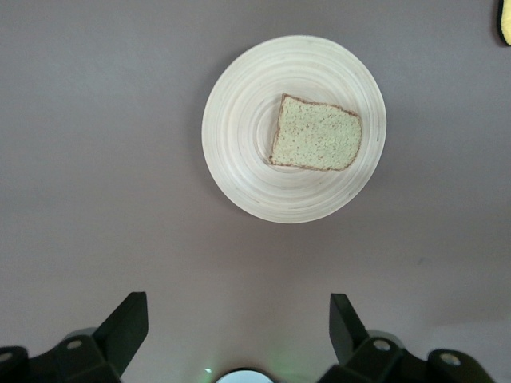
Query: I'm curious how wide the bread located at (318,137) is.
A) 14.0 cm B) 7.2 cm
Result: A
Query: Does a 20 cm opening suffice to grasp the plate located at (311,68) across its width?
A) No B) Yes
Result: A
